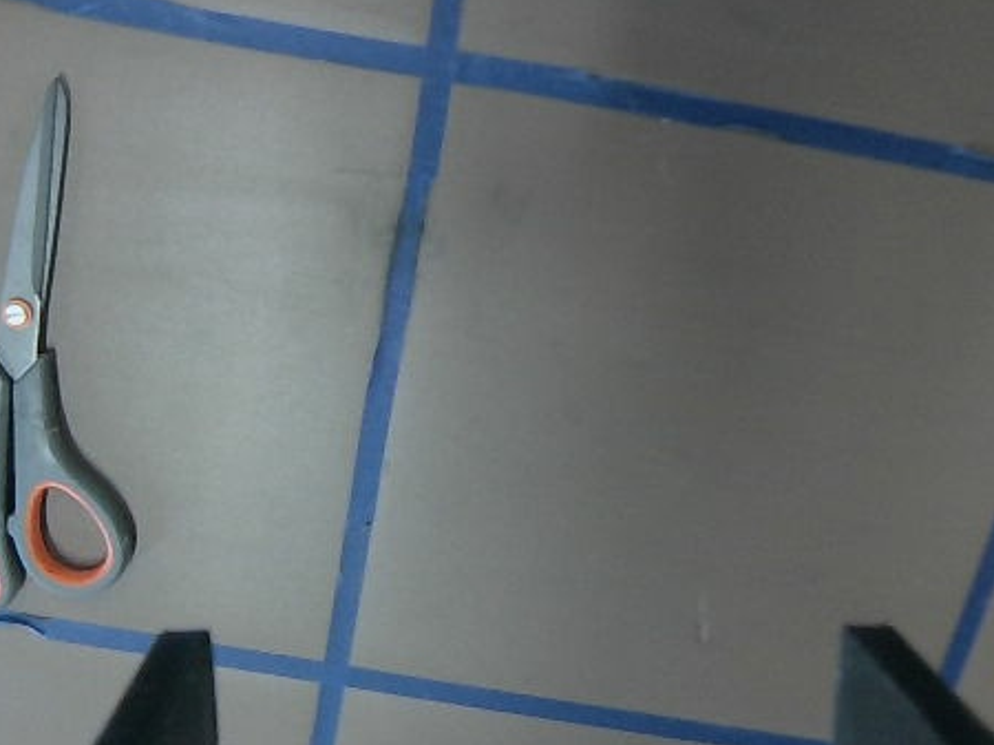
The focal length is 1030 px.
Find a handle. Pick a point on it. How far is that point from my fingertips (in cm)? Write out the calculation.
Where the fingertips would meet: at (524, 610), depth ≈ 15.9 cm
Handle: at (47, 460), depth ≈ 42.2 cm
Ahead = object depth - fingertip depth = 42.2 - 15.9 = 26.3 cm
Right of the fingertips ≈ -17.6 cm
Down from the fingertips ≈ 0.3 cm
Total distance = √(ahead² + right² + down²) = √(26.3² + (-17.6)² + 0.3²) = 31.6 cm
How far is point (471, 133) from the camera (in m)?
0.381
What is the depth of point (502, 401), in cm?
41.6
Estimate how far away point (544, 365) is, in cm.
41.1
